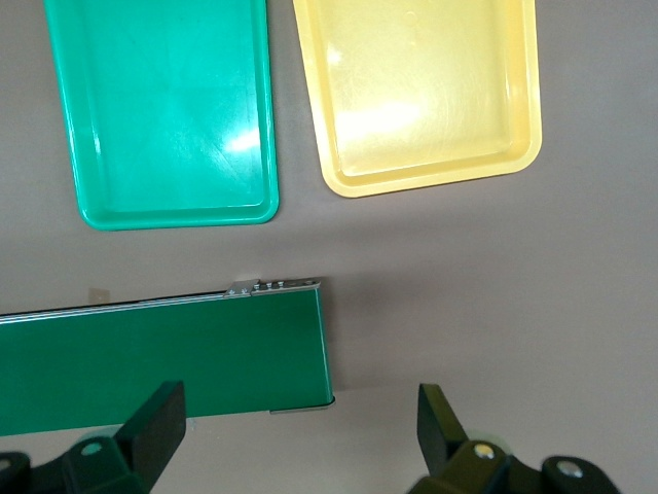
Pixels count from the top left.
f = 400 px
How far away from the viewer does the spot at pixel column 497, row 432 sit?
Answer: Its depth is about 576 millimetres.
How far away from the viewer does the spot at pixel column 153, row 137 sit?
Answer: Its depth is about 503 millimetres.
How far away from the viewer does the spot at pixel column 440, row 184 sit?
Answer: Its depth is about 509 millimetres.
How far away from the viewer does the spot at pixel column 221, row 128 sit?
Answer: Its depth is about 500 millimetres.
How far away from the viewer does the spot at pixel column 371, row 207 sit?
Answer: Its depth is about 516 millimetres.
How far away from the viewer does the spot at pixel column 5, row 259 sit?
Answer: Its depth is about 536 millimetres.
